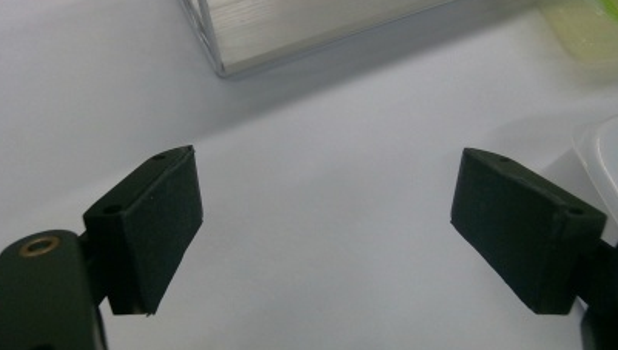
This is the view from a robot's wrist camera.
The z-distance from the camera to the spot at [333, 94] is 26 cm.
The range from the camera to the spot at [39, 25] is 27 cm.
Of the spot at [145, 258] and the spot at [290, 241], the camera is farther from the spot at [290, 241].
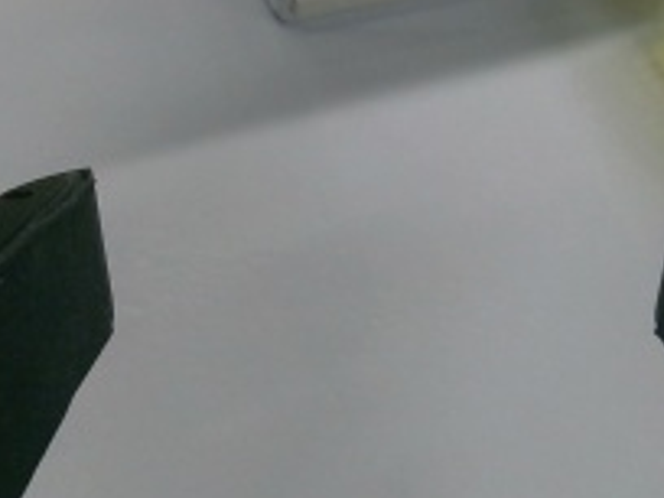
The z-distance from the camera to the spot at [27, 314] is 8 cm.
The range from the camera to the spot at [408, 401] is 22 cm.
